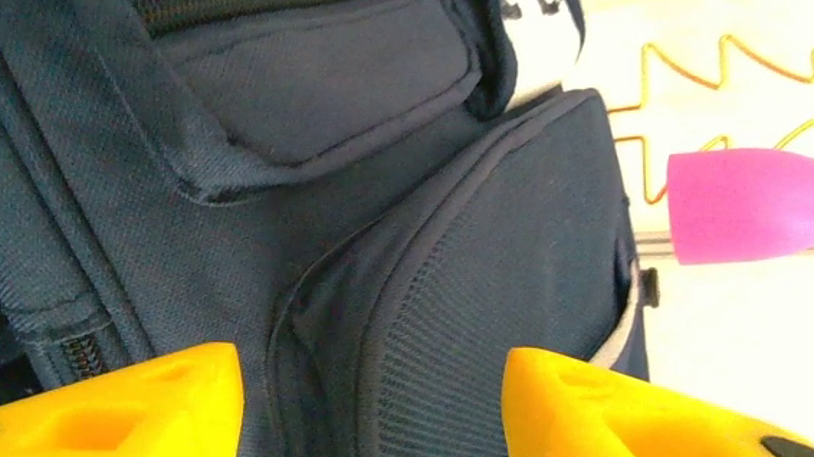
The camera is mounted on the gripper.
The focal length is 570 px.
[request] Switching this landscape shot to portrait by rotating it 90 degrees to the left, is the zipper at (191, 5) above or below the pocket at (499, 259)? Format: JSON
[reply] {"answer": "below"}
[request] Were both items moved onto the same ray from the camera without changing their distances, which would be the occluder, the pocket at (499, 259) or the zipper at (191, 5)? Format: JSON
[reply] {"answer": "the zipper"}
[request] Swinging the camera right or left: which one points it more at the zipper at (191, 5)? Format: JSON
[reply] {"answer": "left"}
